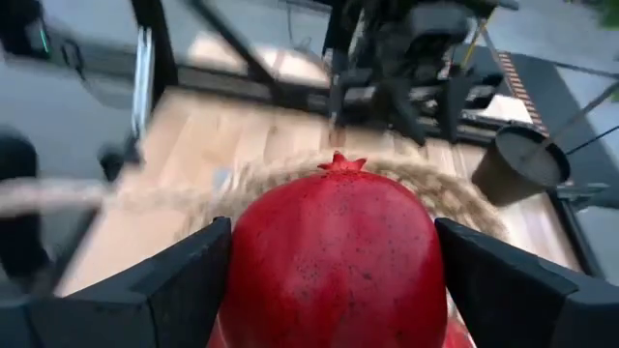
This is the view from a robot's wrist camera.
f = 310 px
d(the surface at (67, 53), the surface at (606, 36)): 4330 millimetres.
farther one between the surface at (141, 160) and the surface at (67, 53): The surface at (67, 53).
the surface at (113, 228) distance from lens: 416 millimetres.
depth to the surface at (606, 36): 3037 millimetres.
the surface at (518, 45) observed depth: 2669 millimetres.
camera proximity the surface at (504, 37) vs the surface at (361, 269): The surface at (361, 269).
